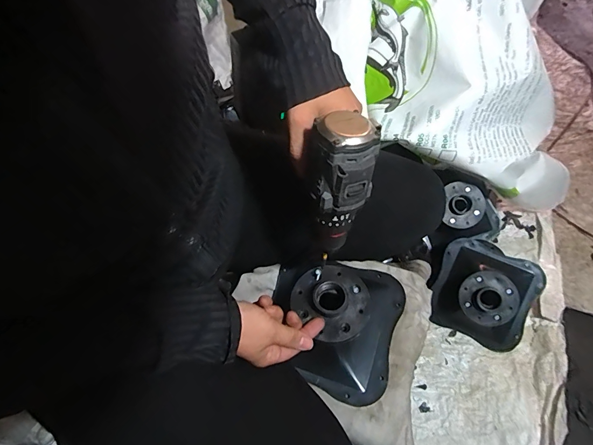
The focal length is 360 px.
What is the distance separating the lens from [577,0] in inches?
55.03

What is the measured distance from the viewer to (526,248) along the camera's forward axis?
0.821m

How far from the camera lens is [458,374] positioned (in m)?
0.687

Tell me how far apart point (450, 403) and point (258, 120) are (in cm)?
60.3

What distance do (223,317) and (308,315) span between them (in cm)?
13.2

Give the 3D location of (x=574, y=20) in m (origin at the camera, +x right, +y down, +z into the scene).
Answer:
(1.006, -0.730, 1.312)

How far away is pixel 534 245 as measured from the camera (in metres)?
0.824

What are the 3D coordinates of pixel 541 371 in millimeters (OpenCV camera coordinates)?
(454, 277, 673)

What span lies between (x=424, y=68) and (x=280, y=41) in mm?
473

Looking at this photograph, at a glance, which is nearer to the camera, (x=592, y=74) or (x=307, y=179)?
(x=307, y=179)

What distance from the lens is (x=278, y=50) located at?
0.329 m

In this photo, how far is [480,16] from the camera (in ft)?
2.154

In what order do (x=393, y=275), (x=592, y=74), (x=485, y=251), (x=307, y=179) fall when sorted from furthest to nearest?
(x=592, y=74), (x=485, y=251), (x=393, y=275), (x=307, y=179)

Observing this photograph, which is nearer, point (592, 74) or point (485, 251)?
point (485, 251)

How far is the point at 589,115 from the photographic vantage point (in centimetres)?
103.8

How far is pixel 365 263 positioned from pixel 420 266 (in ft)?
0.289

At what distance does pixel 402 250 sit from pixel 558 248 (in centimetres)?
39.9

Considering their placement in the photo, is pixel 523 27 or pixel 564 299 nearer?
pixel 523 27

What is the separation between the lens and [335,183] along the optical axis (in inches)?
12.22

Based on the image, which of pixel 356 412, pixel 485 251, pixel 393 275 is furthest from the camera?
pixel 485 251

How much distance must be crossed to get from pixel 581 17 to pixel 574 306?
1.177 metres

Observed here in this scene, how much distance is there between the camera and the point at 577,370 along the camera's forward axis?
26.85 inches

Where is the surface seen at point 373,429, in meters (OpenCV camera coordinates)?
(0.091, 0.245, 0.430)
